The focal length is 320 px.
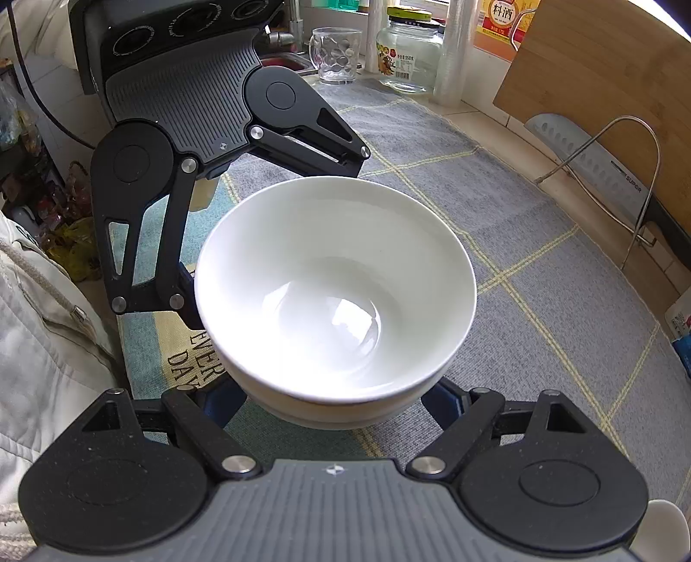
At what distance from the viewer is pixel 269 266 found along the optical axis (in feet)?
0.46

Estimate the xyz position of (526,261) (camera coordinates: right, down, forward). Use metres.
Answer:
(0.167, -0.030, 0.242)

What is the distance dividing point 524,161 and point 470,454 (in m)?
0.41

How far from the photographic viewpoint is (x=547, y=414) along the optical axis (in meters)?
0.07

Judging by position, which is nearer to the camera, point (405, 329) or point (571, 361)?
point (405, 329)

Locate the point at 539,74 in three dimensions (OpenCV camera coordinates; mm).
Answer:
(246, -265, 254)

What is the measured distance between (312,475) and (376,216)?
0.376 feet

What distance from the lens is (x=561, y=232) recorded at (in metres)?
0.27

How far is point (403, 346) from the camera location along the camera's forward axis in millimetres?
129

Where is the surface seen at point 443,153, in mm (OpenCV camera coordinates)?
(127, -163, 329)

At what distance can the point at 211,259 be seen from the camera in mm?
110

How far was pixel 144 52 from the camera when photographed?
0.306 feet

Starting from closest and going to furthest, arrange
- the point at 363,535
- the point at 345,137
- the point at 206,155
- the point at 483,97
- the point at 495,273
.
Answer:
the point at 363,535 < the point at 206,155 < the point at 345,137 < the point at 495,273 < the point at 483,97

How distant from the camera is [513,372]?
187 millimetres

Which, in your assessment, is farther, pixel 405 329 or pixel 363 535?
pixel 405 329

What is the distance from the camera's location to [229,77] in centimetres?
12.8

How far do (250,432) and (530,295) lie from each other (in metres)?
0.23

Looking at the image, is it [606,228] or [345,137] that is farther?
[606,228]

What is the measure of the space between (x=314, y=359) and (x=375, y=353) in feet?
0.09

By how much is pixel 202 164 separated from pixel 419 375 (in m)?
0.13

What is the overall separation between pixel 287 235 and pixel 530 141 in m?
0.45

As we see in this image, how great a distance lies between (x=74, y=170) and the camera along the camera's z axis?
131.1 centimetres

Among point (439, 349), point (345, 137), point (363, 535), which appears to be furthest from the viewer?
point (345, 137)
